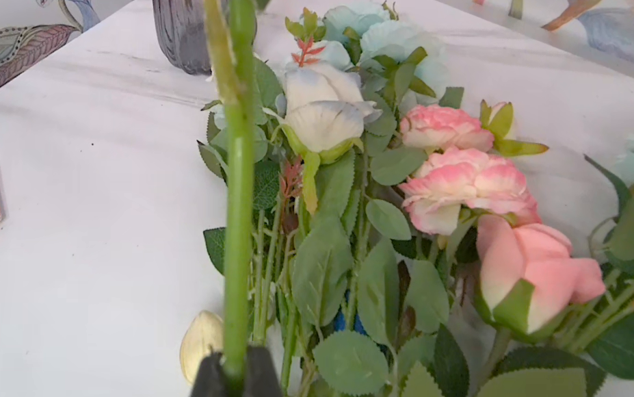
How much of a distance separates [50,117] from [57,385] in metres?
0.245

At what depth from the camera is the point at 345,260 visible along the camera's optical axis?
299mm

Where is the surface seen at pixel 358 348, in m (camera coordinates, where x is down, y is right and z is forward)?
(0.071, 0.018, 0.263)

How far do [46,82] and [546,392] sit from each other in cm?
48.3

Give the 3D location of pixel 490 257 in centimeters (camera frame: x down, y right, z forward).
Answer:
(2.9, 9.5, 29.8)

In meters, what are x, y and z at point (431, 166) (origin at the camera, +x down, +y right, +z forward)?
(-0.021, 0.068, 0.308)

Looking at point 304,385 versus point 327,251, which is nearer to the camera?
point 304,385

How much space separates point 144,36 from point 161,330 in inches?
12.40

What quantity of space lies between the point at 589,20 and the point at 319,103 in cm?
31.4

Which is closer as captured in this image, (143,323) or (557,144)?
(143,323)

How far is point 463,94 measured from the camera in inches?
16.36

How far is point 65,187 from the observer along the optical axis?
37.5cm

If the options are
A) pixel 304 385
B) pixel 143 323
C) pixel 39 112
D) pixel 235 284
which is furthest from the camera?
pixel 39 112

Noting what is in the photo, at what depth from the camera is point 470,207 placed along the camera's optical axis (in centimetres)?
28.8

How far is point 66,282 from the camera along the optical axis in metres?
0.331

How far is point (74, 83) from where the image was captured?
0.440 m

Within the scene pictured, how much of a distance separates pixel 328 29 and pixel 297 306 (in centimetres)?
22.8

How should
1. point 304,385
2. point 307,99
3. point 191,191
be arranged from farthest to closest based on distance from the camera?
point 191,191
point 307,99
point 304,385

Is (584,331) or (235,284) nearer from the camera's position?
(235,284)

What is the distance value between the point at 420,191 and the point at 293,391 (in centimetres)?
13.4

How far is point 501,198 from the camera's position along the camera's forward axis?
29.1cm

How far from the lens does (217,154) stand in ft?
1.092

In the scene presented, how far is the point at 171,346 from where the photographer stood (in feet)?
1.023
